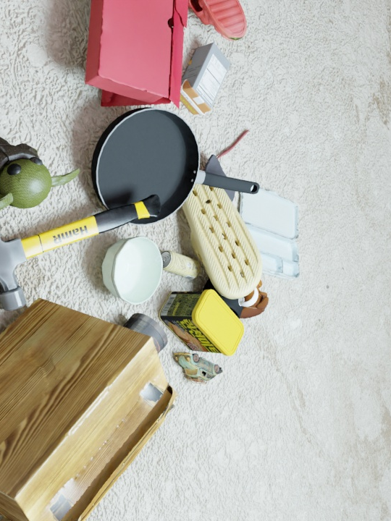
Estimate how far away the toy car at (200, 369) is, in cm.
126.8
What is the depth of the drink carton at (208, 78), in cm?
130.0
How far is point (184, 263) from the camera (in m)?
1.23
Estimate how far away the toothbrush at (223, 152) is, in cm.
137.5
